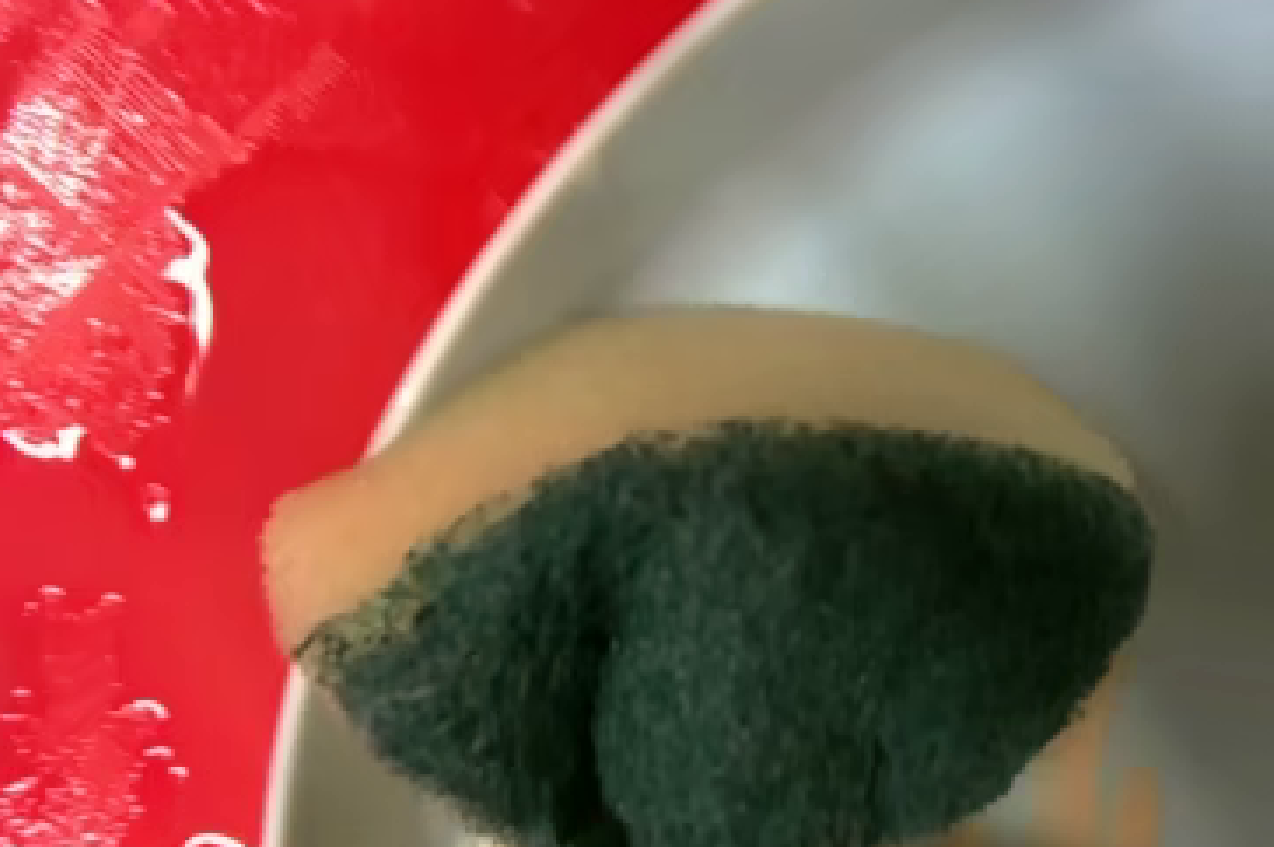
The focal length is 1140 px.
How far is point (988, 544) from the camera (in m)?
0.075
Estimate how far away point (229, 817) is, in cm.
10.2
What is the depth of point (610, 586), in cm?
7.3
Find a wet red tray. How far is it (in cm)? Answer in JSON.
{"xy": [89, 134], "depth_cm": 8.9}
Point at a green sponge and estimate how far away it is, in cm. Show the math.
Location: (726, 659)
Edge pixels: (512, 842), (965, 440)
Apparent size = √((965 − 512)² + (842 − 440)²) = 606 px
True size ≈ 4.1 cm
Distance = focal length × true size ÷ apparent size = 1140 × 4.1 ÷ 606 = 7.7 cm
